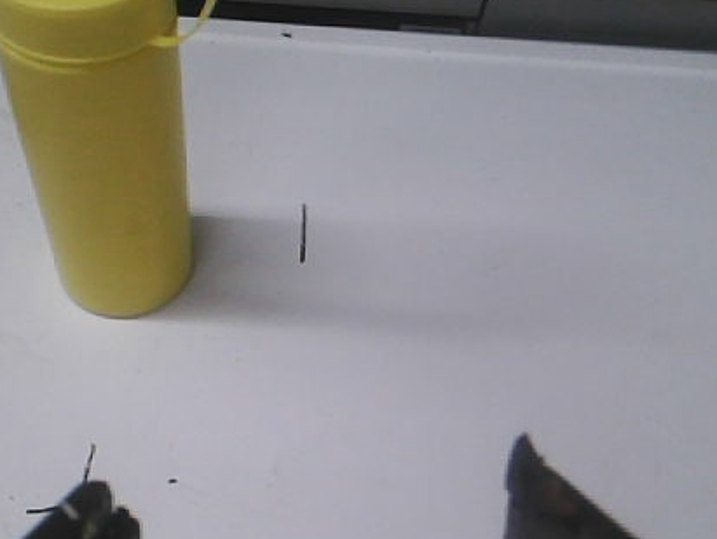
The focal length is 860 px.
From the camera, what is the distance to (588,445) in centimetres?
37.4

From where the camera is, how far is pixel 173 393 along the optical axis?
365 millimetres

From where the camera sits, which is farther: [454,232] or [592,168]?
[592,168]

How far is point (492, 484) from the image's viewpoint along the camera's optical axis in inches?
14.08

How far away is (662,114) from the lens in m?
0.517

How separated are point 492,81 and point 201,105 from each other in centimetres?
17.2

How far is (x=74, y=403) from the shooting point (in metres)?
0.356

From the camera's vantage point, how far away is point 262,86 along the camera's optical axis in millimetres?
494

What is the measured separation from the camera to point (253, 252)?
419mm

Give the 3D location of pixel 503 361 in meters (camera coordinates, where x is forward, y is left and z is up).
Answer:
(0.397, -0.066, -0.042)

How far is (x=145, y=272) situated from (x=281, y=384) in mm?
77

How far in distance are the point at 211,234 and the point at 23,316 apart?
9.8 centimetres

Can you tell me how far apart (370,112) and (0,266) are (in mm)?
217

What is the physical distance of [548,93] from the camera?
51.8 cm

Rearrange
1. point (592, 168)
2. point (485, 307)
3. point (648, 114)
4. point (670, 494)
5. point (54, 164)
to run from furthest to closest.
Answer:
point (648, 114)
point (592, 168)
point (485, 307)
point (670, 494)
point (54, 164)

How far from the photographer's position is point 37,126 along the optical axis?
295 mm

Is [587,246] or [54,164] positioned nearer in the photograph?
[54,164]

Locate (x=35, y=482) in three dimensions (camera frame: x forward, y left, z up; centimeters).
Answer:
(33.3, 12.8, -8.5)

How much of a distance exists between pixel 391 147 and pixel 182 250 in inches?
5.88

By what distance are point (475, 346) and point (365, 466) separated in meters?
0.082

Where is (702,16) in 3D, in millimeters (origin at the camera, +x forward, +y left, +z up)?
(544, -206, 152)

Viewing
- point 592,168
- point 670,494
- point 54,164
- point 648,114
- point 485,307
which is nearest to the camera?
point 54,164
